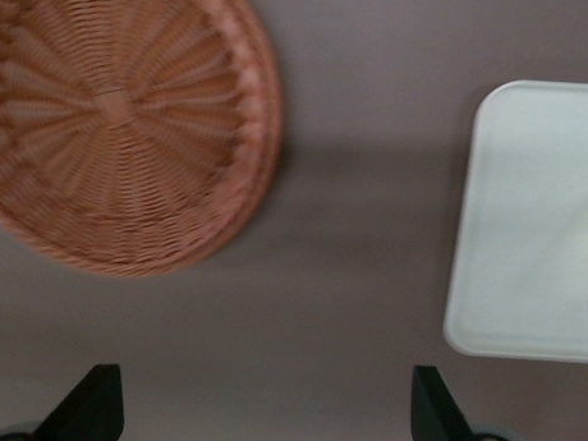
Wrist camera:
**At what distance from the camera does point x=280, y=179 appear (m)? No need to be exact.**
0.46 m

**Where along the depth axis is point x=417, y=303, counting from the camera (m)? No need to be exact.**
0.49 m

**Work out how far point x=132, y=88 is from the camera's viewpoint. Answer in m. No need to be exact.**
0.44 m

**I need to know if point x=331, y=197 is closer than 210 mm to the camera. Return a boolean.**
False

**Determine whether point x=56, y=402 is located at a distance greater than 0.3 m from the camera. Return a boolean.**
True

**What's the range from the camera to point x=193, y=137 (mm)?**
444 mm

